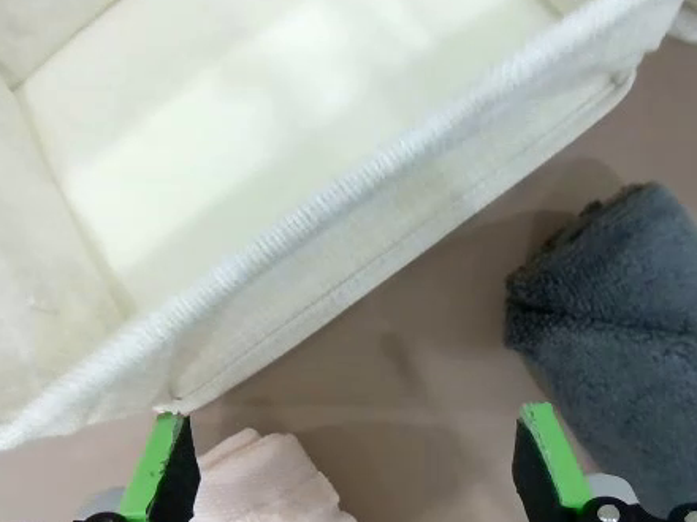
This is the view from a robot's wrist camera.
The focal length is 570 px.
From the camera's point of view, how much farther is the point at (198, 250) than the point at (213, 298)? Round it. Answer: 5 in.
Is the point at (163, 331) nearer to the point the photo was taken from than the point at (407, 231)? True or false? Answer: True.
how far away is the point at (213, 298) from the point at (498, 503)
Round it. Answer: 7 in.
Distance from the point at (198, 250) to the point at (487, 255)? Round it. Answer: 5 in.
